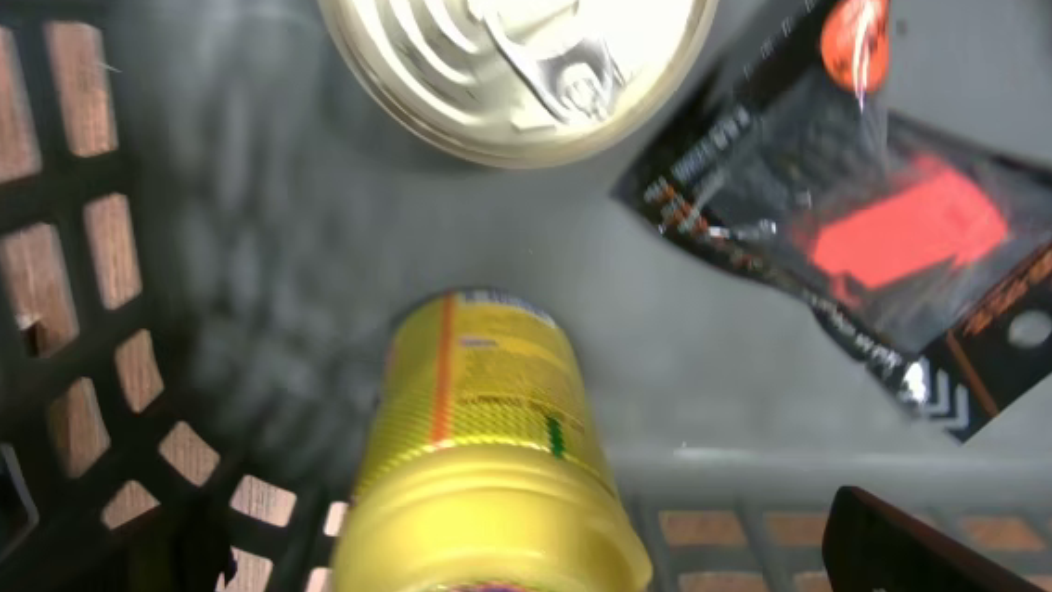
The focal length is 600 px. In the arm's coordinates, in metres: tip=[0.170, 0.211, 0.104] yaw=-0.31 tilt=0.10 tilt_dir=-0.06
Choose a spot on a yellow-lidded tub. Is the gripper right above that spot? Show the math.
Yellow-lidded tub: at (490, 550)
Going straight down, the gripper lands at: (518, 508)
Gap right in the image ≈ -0.004 m
Gap up in the image ≈ -0.002 m
Image right, in the arm's axes = (cos(yaw), sin(yaw)) = (cos(-0.31), sin(-0.31)) = (0.952, -0.305)
Image up, in the arm's axes = (-sin(yaw), cos(yaw)) = (0.305, 0.952)
Move = gap right × image right + gap up × image up = -0.004 × (0.952, -0.305) + (-0.002) × (0.305, 0.952) = (-0.004, -0.001) m
Target = tip + move = (0.170, 0.211) + (-0.004, -0.001) = (0.166, 0.210) m
Length of the move = √((-0.004)² + (-0.001)²) = 0.004 m
Lined up (within 0.02 m)? 0.004 < 0.02, so yes
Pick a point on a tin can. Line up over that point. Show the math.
Tin can: at (518, 64)
Going straight down, the gripper lands at: (518, 508)
Gap right in the image ≈ 0.005 m
Gap up in the image ≈ 0.064 m
Image right, in the arm's axes = (cos(yaw), sin(yaw)) = (cos(-0.31), sin(-0.31)) = (0.952, -0.305)
Image up, in the arm's axes = (-sin(yaw), cos(yaw)) = (0.305, 0.952)
Move = gap right × image right + gap up × image up = 0.005 × (0.952, -0.305) + 0.064 × (0.305, 0.952) = (0.024, 0.059) m
Target = tip + move = (0.170, 0.211) + (0.024, 0.059) = (0.194, 0.270) m
Length of the move = √(0.024² + 0.059²) = 0.064 m
Lined up before moving (within 0.02 m)? 0.064 ≥ 0.02, so no
